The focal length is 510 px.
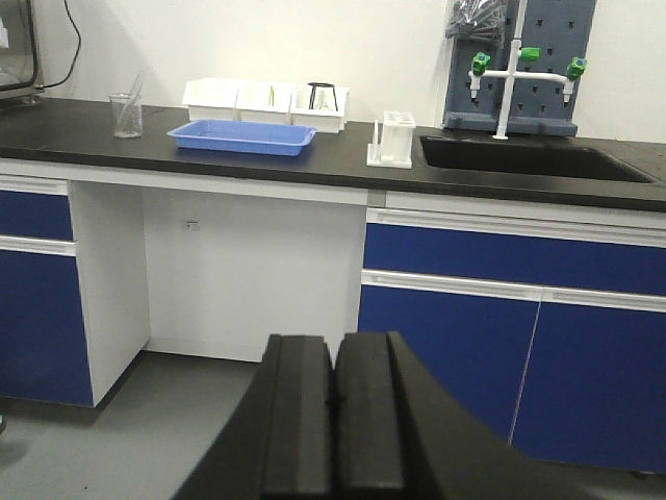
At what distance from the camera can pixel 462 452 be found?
0.072 m

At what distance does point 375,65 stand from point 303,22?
10.45 inches

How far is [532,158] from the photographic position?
4.920 feet

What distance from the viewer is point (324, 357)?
101mm

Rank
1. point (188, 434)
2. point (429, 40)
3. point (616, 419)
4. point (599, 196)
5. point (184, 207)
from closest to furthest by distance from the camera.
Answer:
point (599, 196) < point (616, 419) < point (188, 434) < point (184, 207) < point (429, 40)

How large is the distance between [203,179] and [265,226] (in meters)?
0.434

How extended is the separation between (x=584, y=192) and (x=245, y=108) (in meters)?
0.922

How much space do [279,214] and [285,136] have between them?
0.233 metres

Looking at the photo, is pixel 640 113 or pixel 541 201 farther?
pixel 640 113

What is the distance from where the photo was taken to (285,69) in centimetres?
170.6

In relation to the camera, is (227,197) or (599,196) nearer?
(599,196)

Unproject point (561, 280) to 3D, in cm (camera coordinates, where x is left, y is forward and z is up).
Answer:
(-48.7, 109.4, -9.6)

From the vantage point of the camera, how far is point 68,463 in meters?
1.291

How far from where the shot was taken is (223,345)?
166.4 cm

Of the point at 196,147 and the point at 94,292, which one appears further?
the point at 94,292

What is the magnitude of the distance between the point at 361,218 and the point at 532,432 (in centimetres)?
68.7

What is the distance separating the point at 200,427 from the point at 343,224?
2.258 feet

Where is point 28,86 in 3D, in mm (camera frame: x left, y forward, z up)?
(956, 1641, 471)

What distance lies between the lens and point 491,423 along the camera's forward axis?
1.227 metres

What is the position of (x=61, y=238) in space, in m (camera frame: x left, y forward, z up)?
(0.618, 1.192, -0.006)

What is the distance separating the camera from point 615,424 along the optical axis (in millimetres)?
1189

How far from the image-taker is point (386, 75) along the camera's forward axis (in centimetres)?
167.6

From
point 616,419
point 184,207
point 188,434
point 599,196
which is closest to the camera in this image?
point 599,196
